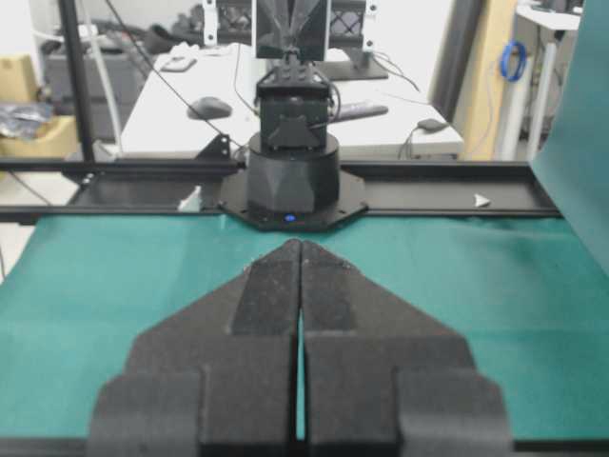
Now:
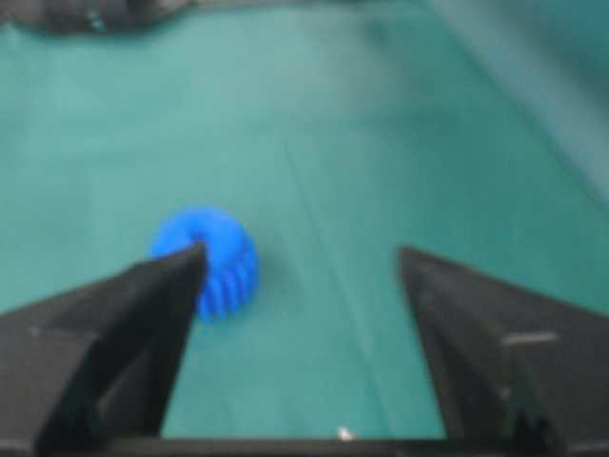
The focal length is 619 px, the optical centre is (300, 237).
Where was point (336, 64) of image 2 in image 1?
[486, 274]
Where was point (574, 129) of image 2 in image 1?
out of view
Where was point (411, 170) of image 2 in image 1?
[551, 380]
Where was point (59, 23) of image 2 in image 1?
[260, 214]
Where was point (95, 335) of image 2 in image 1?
on the gripper
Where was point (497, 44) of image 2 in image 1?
out of view
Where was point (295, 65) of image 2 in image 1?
[450, 271]
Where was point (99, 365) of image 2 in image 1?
on the gripper
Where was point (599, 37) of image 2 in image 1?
out of view
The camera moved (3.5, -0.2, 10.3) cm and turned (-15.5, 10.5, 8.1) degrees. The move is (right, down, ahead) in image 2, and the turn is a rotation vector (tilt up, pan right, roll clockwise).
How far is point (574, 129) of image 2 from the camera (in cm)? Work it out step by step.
Match in image 1: out of view, so can't triangulate
Depth by eye ≈ 51.0 cm
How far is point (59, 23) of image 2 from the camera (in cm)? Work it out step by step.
Match in image 1: (260, 214)
Lens distortion: small
Corrected for the turn = (260, 214) rotated by (15.5, -10.5, -8.1) degrees = (123, 52)
Parallax in x = 123 − 59 = 64 px
Pixels from centre = 123 − 300 = -177 px
Depth = (focal length × move right − pixels from centre × move ahead) / parallax = (619 × 3.5 − (-177) × 10.3) / 64 = (2166.5 − (-1823.1)) / 64 = 3989.6 / 64 = 62.3 cm
